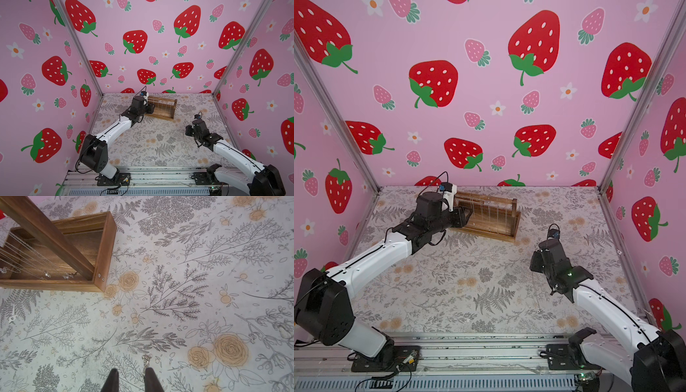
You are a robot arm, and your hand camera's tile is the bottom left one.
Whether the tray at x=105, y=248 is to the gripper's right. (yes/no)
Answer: No.
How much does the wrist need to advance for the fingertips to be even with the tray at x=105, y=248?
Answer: Approx. 8 in.
